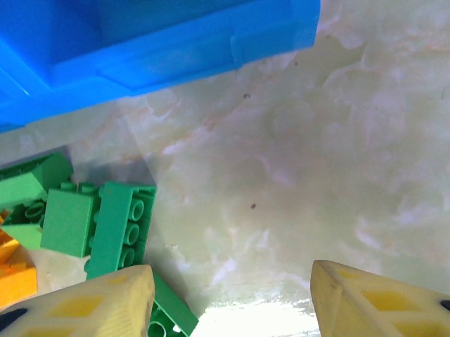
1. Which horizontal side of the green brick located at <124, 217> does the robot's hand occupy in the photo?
Right.
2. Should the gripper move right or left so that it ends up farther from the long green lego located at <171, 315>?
Right.
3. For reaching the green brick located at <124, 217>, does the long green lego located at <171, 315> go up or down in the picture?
Up.
